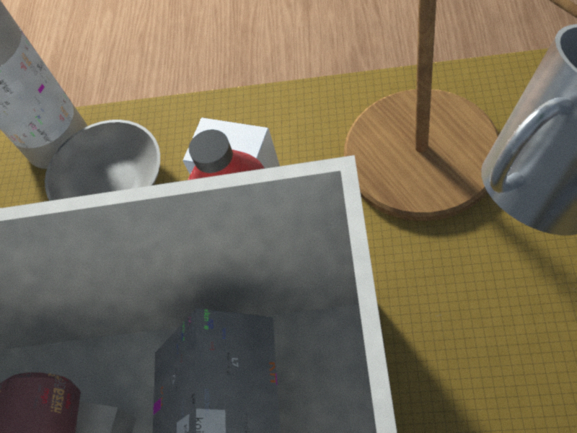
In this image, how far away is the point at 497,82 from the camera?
26.38 inches

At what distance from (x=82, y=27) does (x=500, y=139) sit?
1554 mm

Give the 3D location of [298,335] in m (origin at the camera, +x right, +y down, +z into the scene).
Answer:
(0.009, 0.105, 0.565)

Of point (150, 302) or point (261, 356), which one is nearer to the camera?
point (261, 356)

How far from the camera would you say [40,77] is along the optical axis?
62.4 cm

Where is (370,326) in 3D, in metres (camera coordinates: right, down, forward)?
(0.043, 0.057, 0.334)

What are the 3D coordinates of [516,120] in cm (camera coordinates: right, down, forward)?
(14.9, -6.3, 41.8)

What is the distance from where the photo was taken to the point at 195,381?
439 millimetres

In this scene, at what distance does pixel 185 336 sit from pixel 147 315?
0.317 ft

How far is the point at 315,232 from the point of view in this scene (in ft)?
1.472

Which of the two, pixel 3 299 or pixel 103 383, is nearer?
pixel 3 299

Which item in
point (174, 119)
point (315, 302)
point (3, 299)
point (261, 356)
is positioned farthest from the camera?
point (174, 119)

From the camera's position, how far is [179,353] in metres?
0.479

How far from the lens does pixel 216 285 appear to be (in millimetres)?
514

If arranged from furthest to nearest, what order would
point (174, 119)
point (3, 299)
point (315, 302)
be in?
point (174, 119) → point (315, 302) → point (3, 299)

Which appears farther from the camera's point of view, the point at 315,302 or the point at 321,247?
the point at 315,302

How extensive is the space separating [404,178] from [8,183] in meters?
0.431

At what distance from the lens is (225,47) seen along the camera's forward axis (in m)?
1.623

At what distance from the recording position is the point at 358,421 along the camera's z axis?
1.713 ft

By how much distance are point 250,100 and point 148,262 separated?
29.6 centimetres

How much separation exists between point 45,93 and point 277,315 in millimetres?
319

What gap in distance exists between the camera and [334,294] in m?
0.547

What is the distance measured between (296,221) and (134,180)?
298 mm
